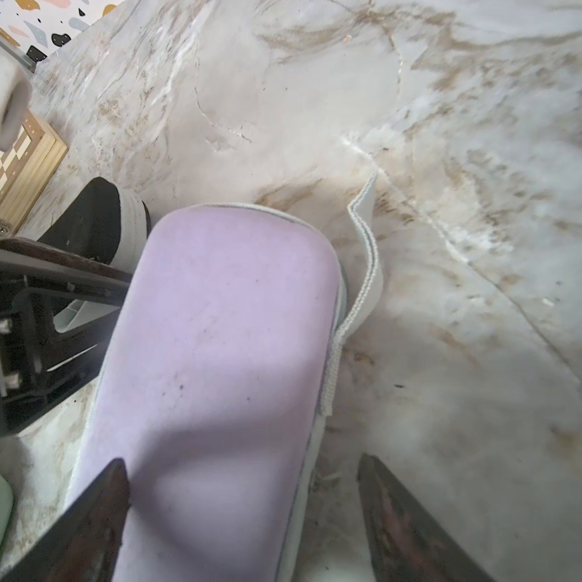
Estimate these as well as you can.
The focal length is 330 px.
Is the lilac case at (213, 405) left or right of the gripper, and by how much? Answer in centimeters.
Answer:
1.0 cm to the left
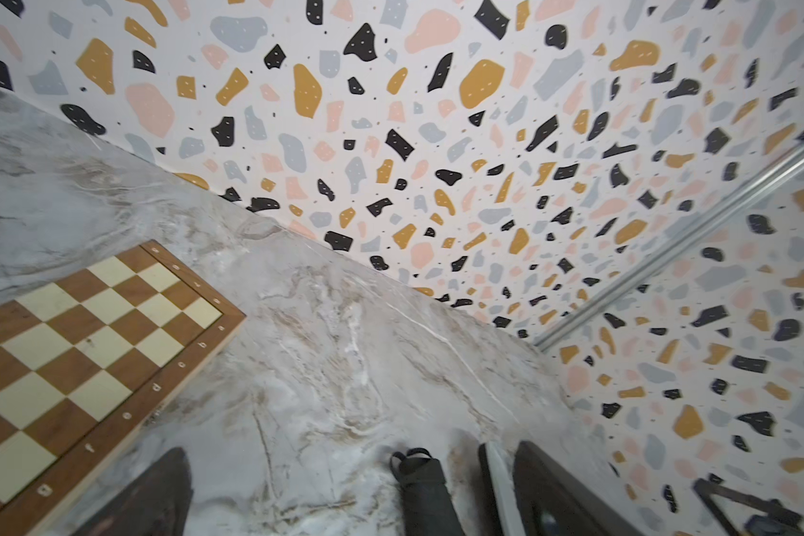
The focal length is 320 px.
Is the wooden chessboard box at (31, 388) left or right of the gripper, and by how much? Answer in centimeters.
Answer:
20.0 cm to the left
